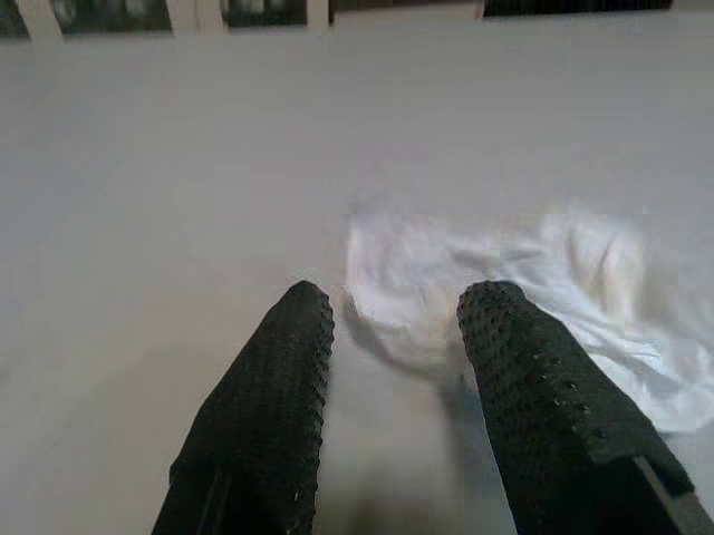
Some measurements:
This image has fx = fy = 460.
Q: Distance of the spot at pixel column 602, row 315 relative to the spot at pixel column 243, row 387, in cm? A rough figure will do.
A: 10 cm
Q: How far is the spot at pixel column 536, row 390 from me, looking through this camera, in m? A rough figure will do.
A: 0.07 m
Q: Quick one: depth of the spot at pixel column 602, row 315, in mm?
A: 125 mm
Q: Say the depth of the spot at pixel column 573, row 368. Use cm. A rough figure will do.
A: 7 cm
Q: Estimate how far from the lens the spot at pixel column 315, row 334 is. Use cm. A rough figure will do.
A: 8 cm
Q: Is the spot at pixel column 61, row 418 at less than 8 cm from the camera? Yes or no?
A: no
